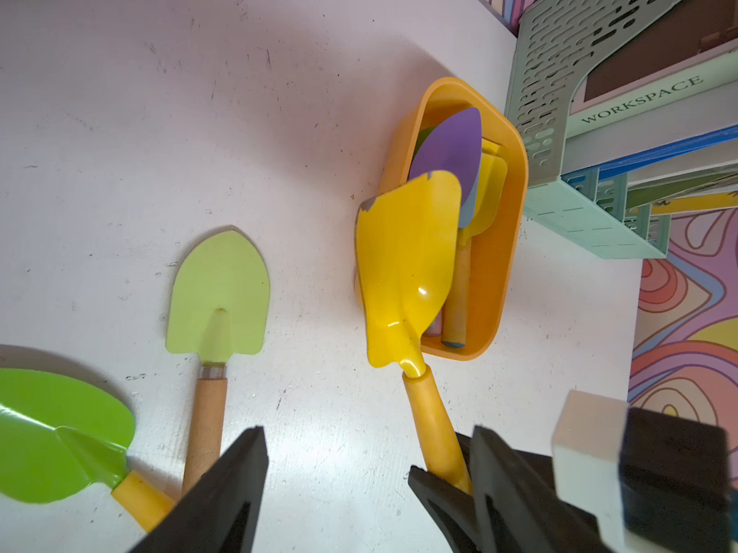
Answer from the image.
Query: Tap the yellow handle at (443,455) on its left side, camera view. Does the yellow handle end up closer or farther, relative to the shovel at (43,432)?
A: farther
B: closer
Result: A
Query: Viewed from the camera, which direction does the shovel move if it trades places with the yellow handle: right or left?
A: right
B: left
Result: A
